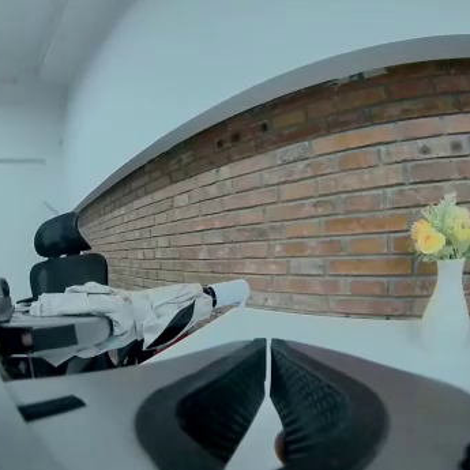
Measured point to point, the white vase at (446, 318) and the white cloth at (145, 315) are 20.3 in apart.
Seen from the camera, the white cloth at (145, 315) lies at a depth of 7.2 in.
